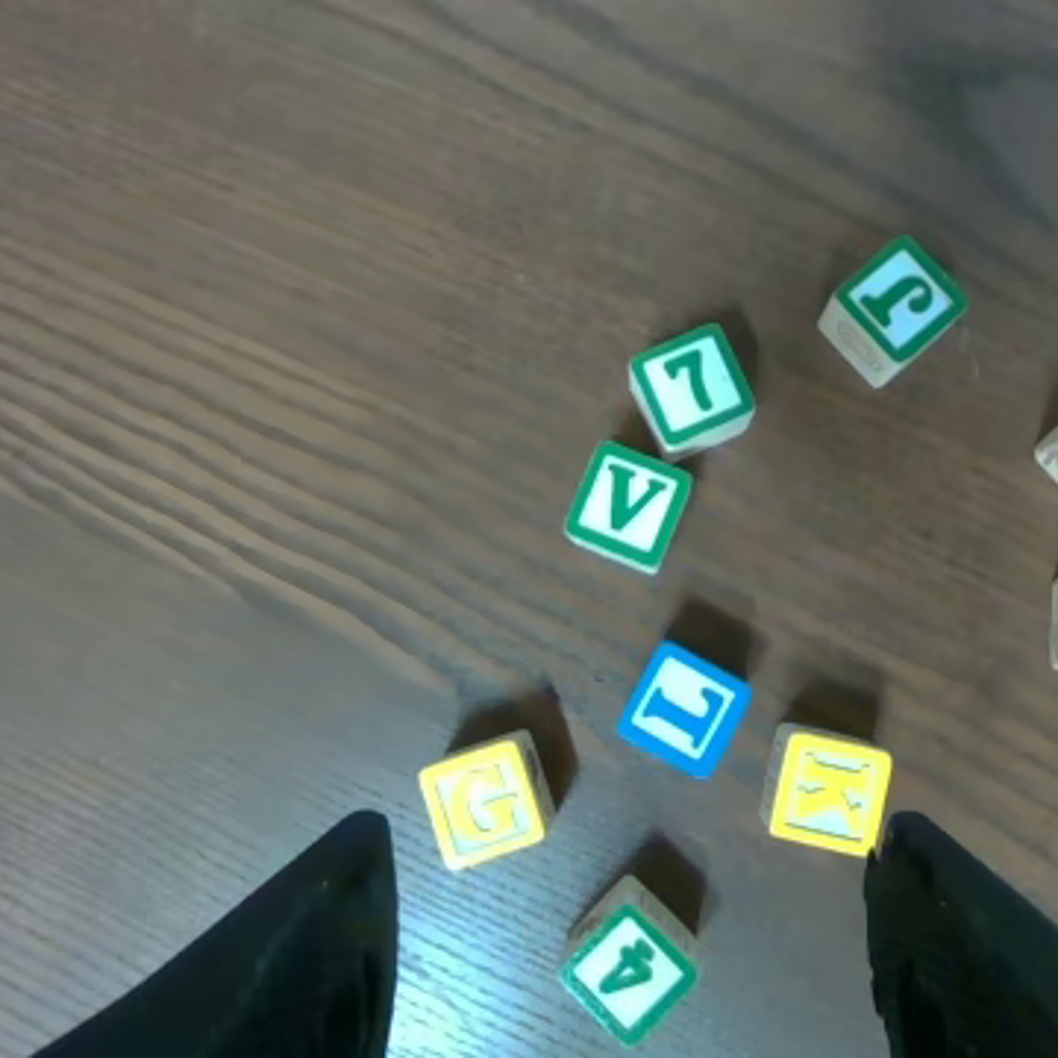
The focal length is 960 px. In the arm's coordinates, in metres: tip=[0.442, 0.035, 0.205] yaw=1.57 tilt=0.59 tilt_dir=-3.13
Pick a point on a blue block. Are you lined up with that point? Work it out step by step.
Blue block: pixel (686, 706)
Going straight down, the gripper lands at: (624, 731)
Gap right in the picture ≈ 0.017 m
Gap up in the picture ≈ 0.007 m
Picture right, in the arm's axes = (cos(yaw), sin(yaw)) = (cos(1.57), sin(1.57)) = (0.001, 1.000)
Picture up, in the arm's axes = (-sin(yaw), cos(yaw)) = (-1.000, 0.001)
Move = gap right · picture right + gap up · picture up = 0.017 · (0.001, 1.000) + 0.007 · (-1.000, 0.001) = (-0.007, 0.017) m
Goal = tip + move = (0.442, 0.035) + (-0.007, 0.017) = (0.435, 0.052) m
Length of the move = √((-0.007)² + 0.017²) = 0.018 m
Lined up (within 0.02 m)? 0.018 < 0.02, so yes
